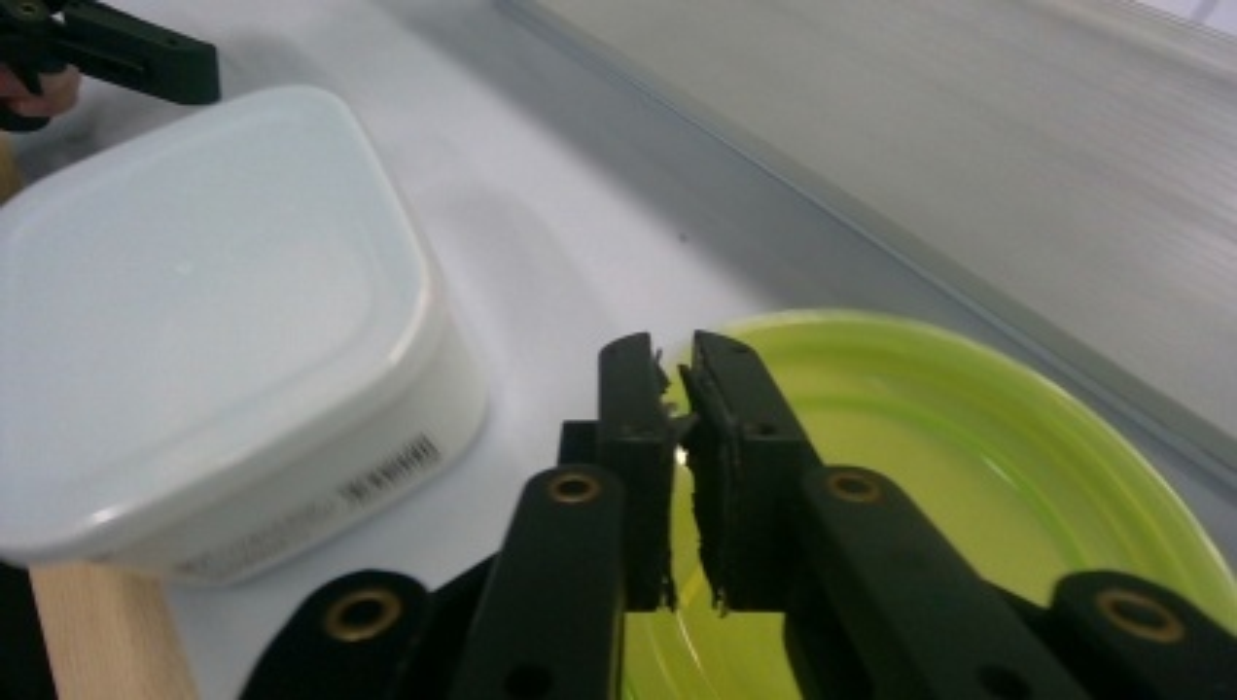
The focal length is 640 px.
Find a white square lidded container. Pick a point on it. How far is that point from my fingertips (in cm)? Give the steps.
Where the fingertips would meet: at (667, 386), depth ≈ 11.2 cm
White square lidded container: at (188, 307), depth ≈ 15.0 cm
Forward = object depth - fingertip depth = 15.0 - 11.2 = 3.8 cm
Right of the fingertips ≈ -11.1 cm
Down from the fingertips ≈ -1.6 cm
Total distance = √(forward² + right² + down²) = √(3.8² + (-11.1)² + (-1.6)²) = 11.8 cm
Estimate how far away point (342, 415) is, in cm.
13.6
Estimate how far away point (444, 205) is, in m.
0.25
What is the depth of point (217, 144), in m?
0.18
